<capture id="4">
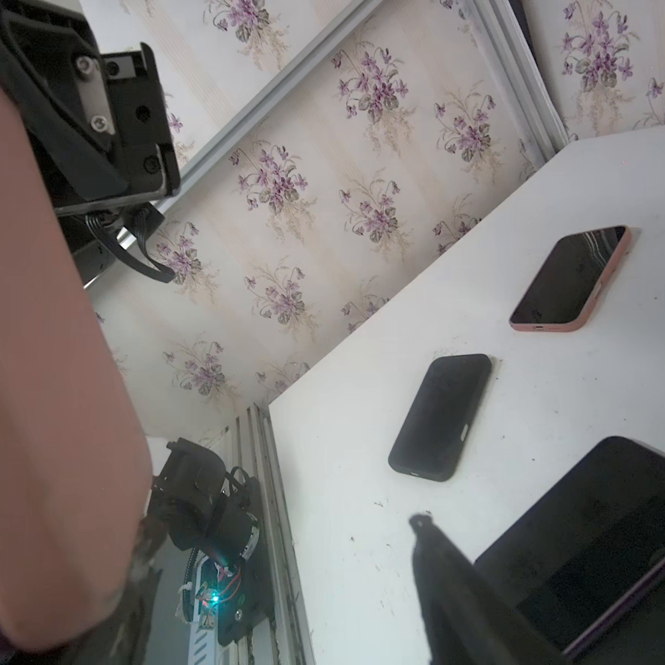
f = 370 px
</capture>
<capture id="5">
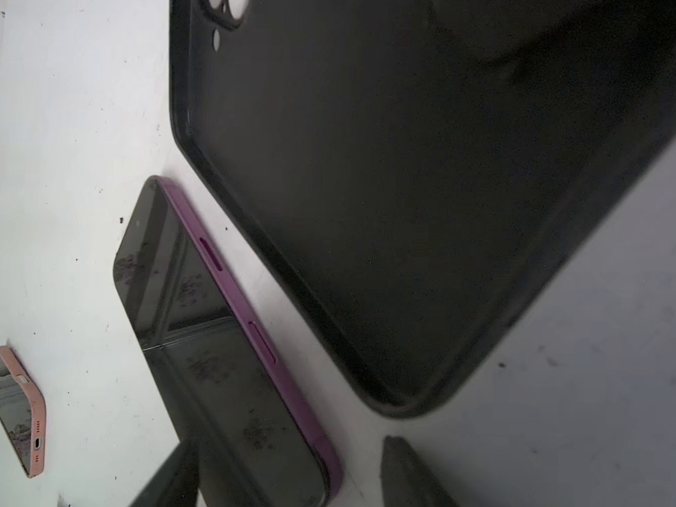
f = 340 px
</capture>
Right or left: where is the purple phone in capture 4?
right

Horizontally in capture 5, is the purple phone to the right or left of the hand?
left

